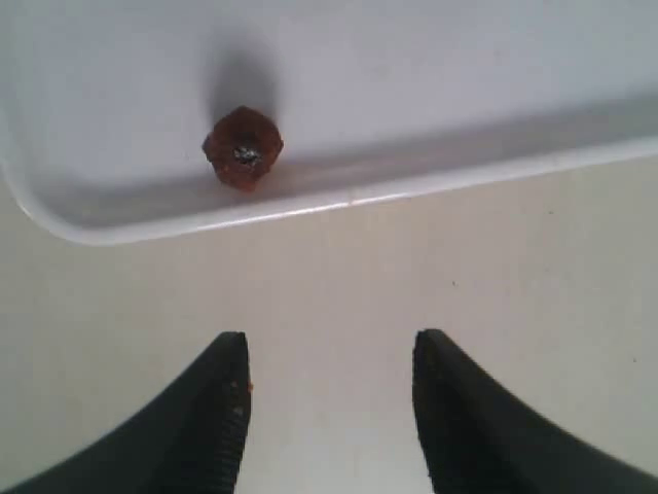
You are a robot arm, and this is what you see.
Question: What's the horizontal offset of the tray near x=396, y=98 from the tool tip in this view, in cm?
Answer: right: 2.3 centimeters

Question: The tray is how far from the camera, in cm?
Answer: around 17.5 centimeters

Question: how much up/down does the arm need to go, in the gripper's own frame, to face the tray straight on
Answer in cm.
Answer: up: 5.4 centimeters

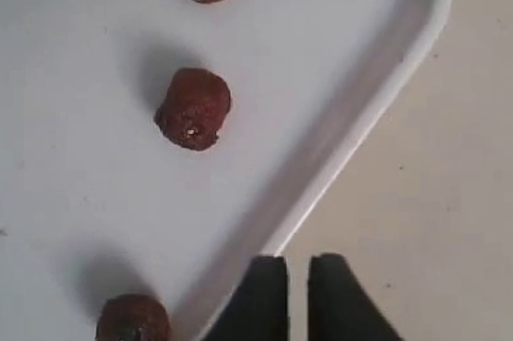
Question: What's the horizontal offset of the tray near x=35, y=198 from the tool tip in this view, in cm?
Answer: left: 9.8 centimeters

Question: The tray is how far from the camera, in cm?
Answer: around 24.7 centimeters

